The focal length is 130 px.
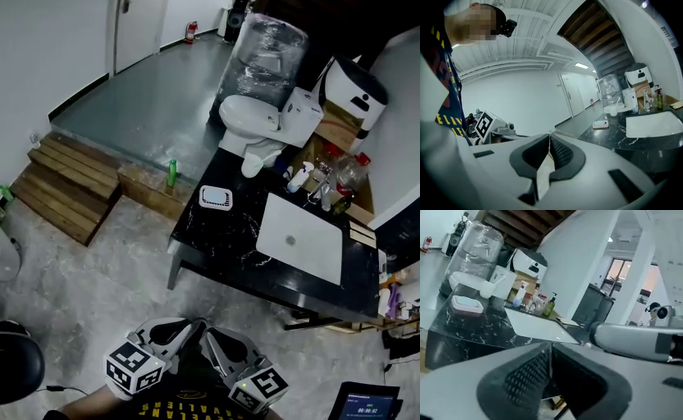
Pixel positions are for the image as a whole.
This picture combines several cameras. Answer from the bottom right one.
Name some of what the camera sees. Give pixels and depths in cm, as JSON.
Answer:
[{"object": "soap dish", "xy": [466, 305], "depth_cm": 43.7}]

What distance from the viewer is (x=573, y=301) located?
144.8cm

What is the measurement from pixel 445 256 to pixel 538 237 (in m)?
3.24

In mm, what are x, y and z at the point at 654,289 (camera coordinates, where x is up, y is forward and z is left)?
(1055, 5378, -5348)

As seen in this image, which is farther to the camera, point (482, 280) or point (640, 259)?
point (640, 259)

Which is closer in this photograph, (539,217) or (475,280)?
(475,280)

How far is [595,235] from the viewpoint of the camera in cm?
135.5

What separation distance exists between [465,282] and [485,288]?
72.0 cm

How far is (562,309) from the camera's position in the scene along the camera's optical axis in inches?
61.36

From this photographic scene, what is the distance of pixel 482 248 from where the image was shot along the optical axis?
133.7 cm

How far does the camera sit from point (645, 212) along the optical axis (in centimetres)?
116.6

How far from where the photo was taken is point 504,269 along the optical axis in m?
1.36

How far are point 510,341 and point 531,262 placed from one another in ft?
4.88

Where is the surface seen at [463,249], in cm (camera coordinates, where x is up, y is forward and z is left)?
(76.6, 123.6, 112.3)

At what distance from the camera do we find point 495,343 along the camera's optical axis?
0.39 metres

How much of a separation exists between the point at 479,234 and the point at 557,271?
1221 mm

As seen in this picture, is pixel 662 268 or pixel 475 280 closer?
pixel 475 280

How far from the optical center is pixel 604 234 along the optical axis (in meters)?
1.25
